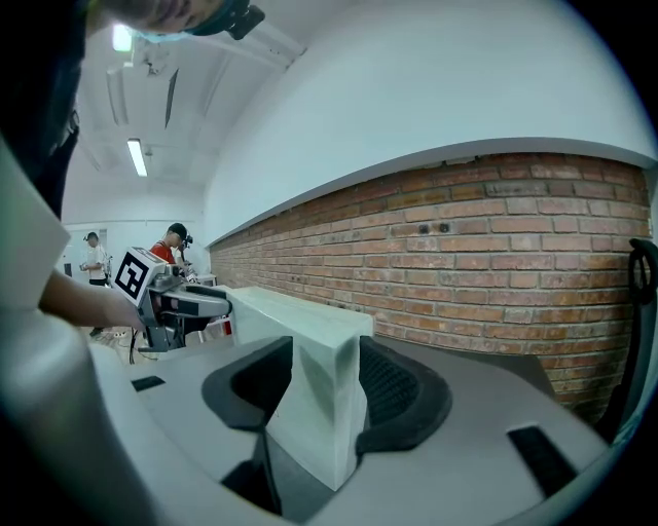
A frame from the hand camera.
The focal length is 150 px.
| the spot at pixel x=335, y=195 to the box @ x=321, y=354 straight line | 785 mm |
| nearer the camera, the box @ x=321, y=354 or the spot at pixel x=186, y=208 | The box @ x=321, y=354 |
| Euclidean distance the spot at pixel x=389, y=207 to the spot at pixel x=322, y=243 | 404 mm |
